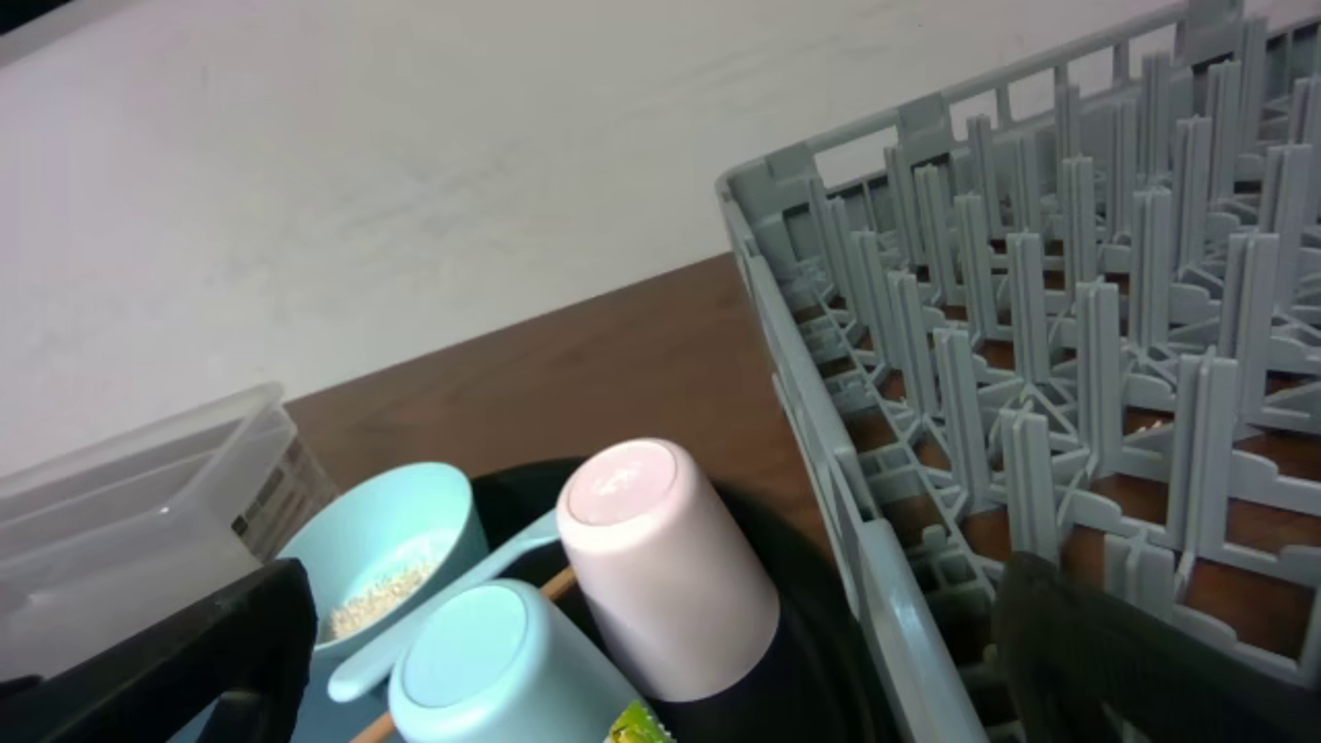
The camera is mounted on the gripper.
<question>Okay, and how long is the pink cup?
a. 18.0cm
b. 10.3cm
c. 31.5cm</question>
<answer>b. 10.3cm</answer>
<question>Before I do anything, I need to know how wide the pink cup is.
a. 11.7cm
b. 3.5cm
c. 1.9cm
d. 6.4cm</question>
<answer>d. 6.4cm</answer>
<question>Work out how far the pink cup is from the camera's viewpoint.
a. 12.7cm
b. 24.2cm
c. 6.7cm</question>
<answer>b. 24.2cm</answer>
